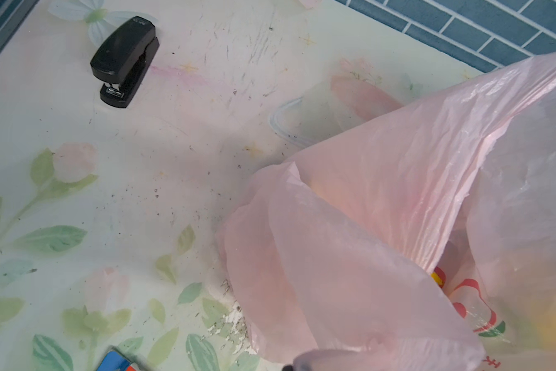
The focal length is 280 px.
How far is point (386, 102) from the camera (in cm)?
46.9
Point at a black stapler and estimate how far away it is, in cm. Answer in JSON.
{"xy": [126, 52], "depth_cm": 31.0}
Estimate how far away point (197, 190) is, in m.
0.329
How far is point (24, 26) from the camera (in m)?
0.330
